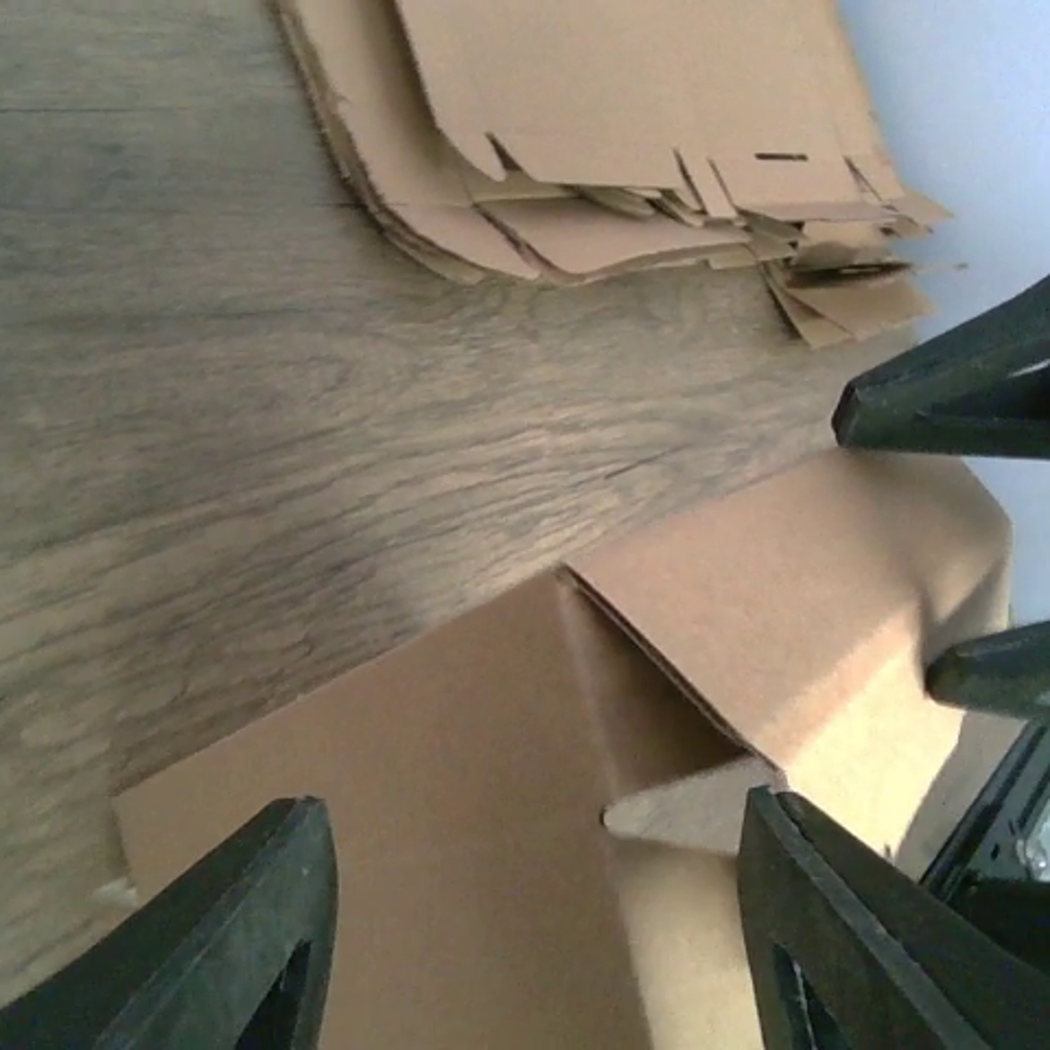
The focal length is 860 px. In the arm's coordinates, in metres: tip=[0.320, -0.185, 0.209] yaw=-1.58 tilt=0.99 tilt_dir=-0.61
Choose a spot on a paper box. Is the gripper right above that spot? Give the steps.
Paper box: pixel (747, 644)
Going straight down, the gripper lands at: (80, 831)
Gap right in the picture: about 0.022 m
Gap up in the picture: about 0.022 m
Picture right, in the arm's axes = (cos(yaw), sin(yaw)) = (cos(-1.58), sin(-1.58)) = (-0.009, -1.000)
Picture up, in the arm's axes = (-sin(yaw), cos(yaw)) = (1.000, -0.009)
Move = gap right * picture right + gap up * picture up = 0.022 * (-0.009, -1.000) + 0.022 * (1.000, -0.009) = (0.022, -0.022) m
Goal = tip + move = (0.320, -0.185) + (0.022, -0.022) = (0.342, -0.207) m
Length of the move = sqrt(0.022^2 + (-0.022)^2) = 0.031 m
Lined up (within 0.02 m)? 0.031 >= 0.02, so no
